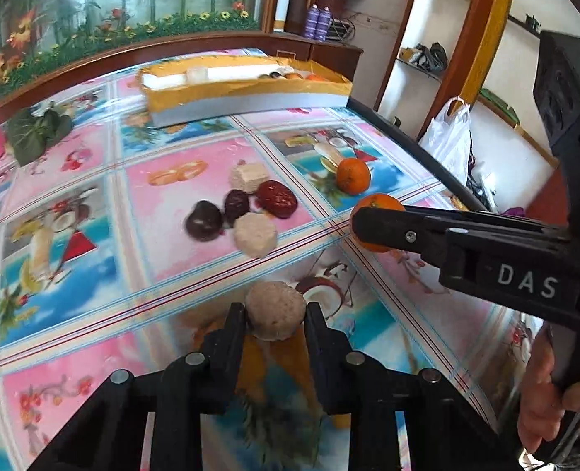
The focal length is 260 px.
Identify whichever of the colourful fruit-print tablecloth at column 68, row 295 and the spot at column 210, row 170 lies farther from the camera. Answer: The spot at column 210, row 170
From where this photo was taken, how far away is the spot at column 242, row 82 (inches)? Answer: 9.6 inches
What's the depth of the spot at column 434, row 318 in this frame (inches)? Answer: 6.0 inches
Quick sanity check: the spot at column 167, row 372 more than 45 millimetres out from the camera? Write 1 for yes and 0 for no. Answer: 1
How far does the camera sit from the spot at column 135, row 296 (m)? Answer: 0.129 metres
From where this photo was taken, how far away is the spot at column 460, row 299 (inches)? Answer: 6.6 inches
